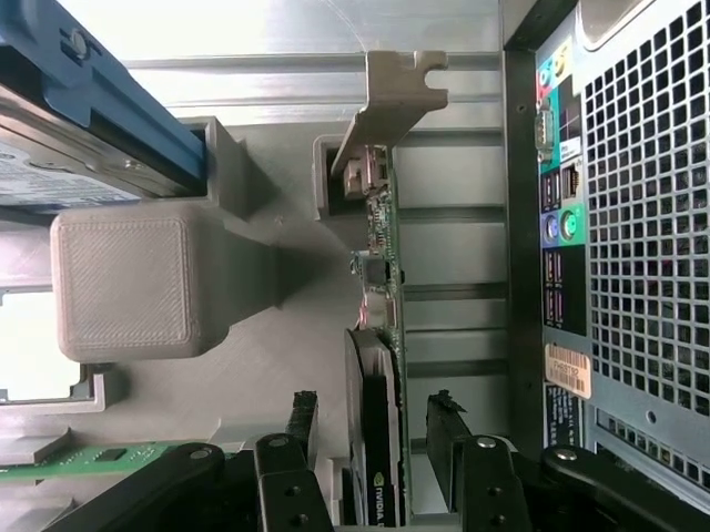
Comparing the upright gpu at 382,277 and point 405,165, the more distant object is point 405,165.
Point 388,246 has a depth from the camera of 0.146 m.
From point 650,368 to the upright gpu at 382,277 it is 0.090 m.
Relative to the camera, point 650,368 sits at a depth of 0.137 m.
